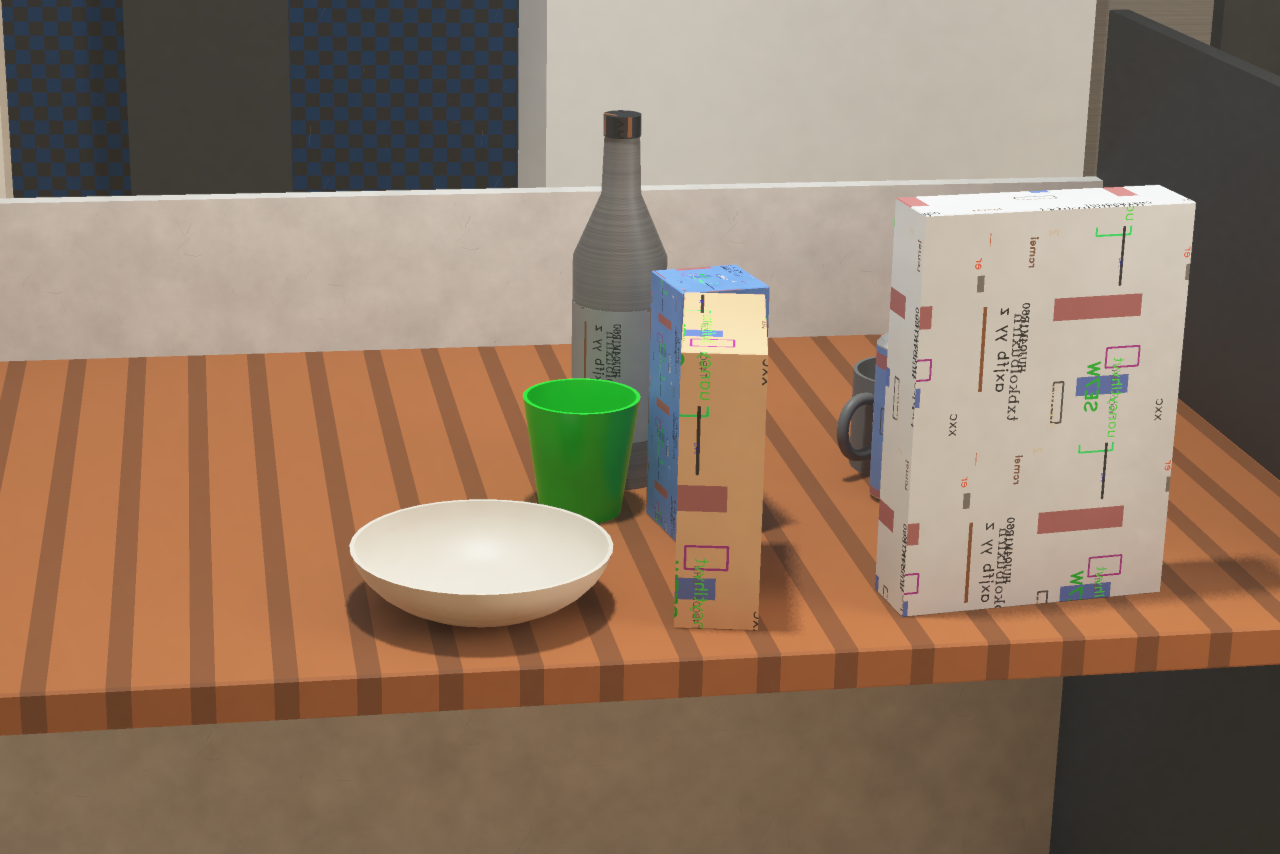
The direct distance between the box at (1031, 396) and the point at (1110, 358) works out to 0.06 m.
The distance separating the cup at (581, 443) and the point at (1180, 413) is roughly 0.63 m.
Along the camera's viewing axis, the point at (1110, 358) is 1.75 m out.
From the lens, the cup at (581, 443) is about 1.90 m away.
The depth at the box at (1031, 396) is 1.74 m.
From where the picture was taken, the bowl at (481, 560) is about 1.83 m away.
